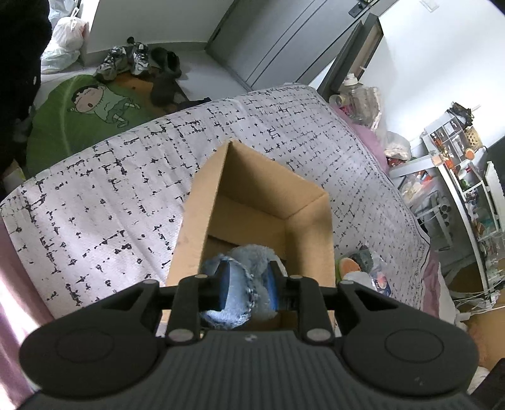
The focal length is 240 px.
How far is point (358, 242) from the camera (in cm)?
44.7
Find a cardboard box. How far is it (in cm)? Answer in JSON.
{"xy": [244, 198], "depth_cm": 33.4}
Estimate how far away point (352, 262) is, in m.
0.370
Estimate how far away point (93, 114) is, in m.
0.738
